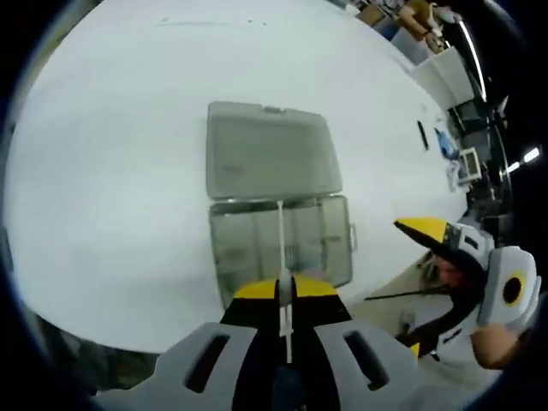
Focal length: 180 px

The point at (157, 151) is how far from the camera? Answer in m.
~0.177 meters

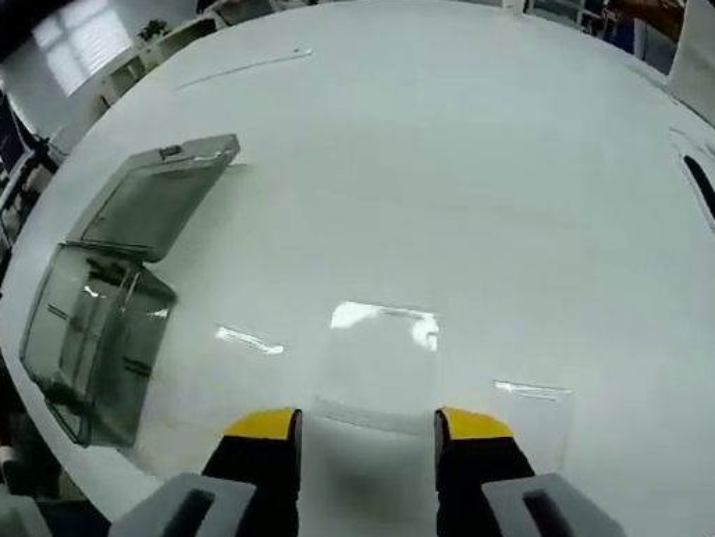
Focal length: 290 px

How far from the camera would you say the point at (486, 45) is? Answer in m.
~0.325 meters

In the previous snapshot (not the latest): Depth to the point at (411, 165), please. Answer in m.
~0.407 meters

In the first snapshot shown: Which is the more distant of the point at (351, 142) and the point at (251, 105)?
The point at (351, 142)

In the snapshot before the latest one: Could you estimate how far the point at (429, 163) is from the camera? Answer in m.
~0.488 meters

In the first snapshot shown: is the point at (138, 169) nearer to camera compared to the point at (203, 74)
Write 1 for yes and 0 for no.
1

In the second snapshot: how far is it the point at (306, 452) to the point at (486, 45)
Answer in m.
~0.534 meters

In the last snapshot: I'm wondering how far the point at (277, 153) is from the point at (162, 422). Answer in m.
~0.214 meters

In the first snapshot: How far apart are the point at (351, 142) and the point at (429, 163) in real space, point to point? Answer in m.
~0.442 meters

